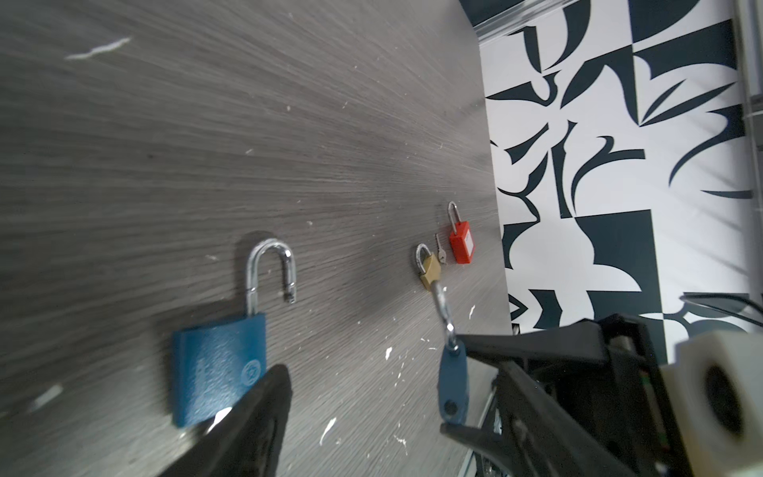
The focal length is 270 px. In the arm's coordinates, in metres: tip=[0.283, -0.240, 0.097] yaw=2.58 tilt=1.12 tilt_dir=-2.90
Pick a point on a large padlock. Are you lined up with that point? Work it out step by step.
Large padlock: pixel (221, 350)
Spot straight below the gripper: (254, 355)
Offset right in the picture ≈ -0.024 m
Offset up in the picture ≈ 0.006 m
Picture right, in the arm's axes = (cos(yaw), sin(yaw)) = (cos(2.58), sin(2.58)) = (-0.846, 0.533)
Picture up, in the arm's axes = (-sin(yaw), cos(yaw)) = (-0.533, -0.846)
Move = offset right × picture right + offset up × picture up = -0.024 × (-0.846, 0.533) + 0.006 × (-0.533, -0.846) = (0.017, -0.018) m
New position = tip + move = (0.283, -0.240) + (0.017, -0.018) = (0.300, -0.258) m
Length of the move = √(0.017² + (-0.018)²) = 0.025 m
Lined up (within 0.02 m)? 0.025 ≥ 0.02, so no
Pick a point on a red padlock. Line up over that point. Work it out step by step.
Red padlock: pixel (462, 244)
Spot straight below the gripper: (254, 355)
Offset right in the picture ≈ 0.278 m
Offset up in the picture ≈ 0.097 m
Picture right, in the arm's axes = (cos(yaw), sin(yaw)) = (cos(2.58), sin(2.58)) = (-0.846, 0.533)
Picture up, in the arm's axes = (-sin(yaw), cos(yaw)) = (-0.533, -0.846)
Move = offset right × picture right + offset up × picture up = 0.278 × (-0.846, 0.533) + 0.097 × (-0.533, -0.846) = (-0.287, 0.066) m
New position = tip + move = (0.283, -0.240) + (-0.287, 0.066) = (-0.004, -0.174) m
Length of the move = √((-0.287)² + 0.066²) = 0.294 m
Already lined up (within 0.02 m)? 0.294 ≥ 0.02, so no
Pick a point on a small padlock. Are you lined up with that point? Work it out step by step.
Small padlock: pixel (430, 265)
Spot straight below the gripper: (254, 355)
Offset right in the picture ≈ 0.191 m
Offset up in the picture ≈ 0.061 m
Picture right, in the arm's axes = (cos(yaw), sin(yaw)) = (cos(2.58), sin(2.58)) = (-0.846, 0.533)
Picture up, in the arm's axes = (-sin(yaw), cos(yaw)) = (-0.533, -0.846)
Move = offset right × picture right + offset up × picture up = 0.191 × (-0.846, 0.533) + 0.061 × (-0.533, -0.846) = (-0.194, 0.050) m
New position = tip + move = (0.283, -0.240) + (-0.194, 0.050) = (0.089, -0.190) m
Length of the move = √((-0.194)² + 0.050²) = 0.200 m
Lined up (within 0.02 m)? 0.200 ≥ 0.02, so no
